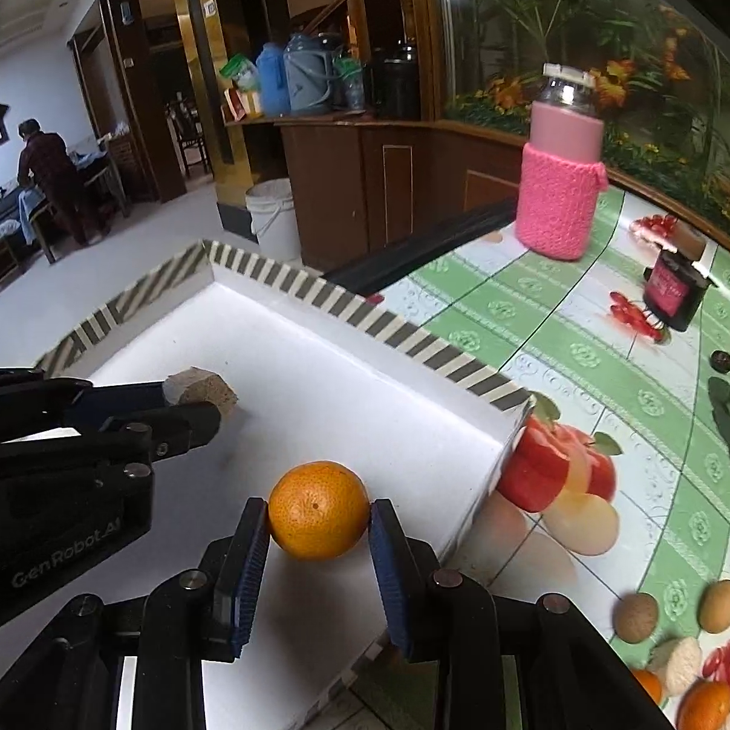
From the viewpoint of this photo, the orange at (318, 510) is 10.7 cm away.
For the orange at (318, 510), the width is 3.1 cm.
